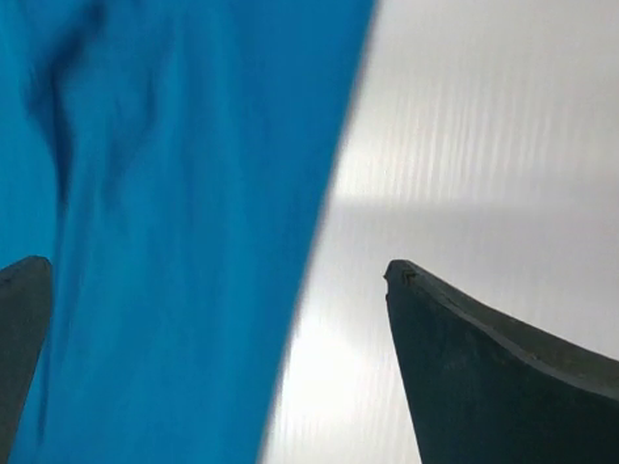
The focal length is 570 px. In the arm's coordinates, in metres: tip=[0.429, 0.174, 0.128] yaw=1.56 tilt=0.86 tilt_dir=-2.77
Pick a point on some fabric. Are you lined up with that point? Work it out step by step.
Fabric: pixel (164, 4)
Where the gripper would land if lowered vertically: (330, 220)
Error right in the picture ≈ -0.080 m
Error up in the picture ≈ 0.100 m
Picture right, in the arm's axes = (cos(yaw), sin(yaw)) = (cos(1.56), sin(1.56)) = (0.011, 1.000)
Picture up, in the arm's axes = (-sin(yaw), cos(yaw)) = (-1.000, 0.011)
Move = error right · picture right + error up · picture up = -0.080 · (0.011, 1.000) + 0.100 · (-1.000, 0.011) = (-0.101, -0.079) m
New position = tip + move = (0.429, 0.174) + (-0.101, -0.079) = (0.328, 0.095) m
Length of the move = √((-0.101)² + (-0.079)²) = 0.128 m
Lined up (within 0.02 m)? 0.128 ≥ 0.02, so no
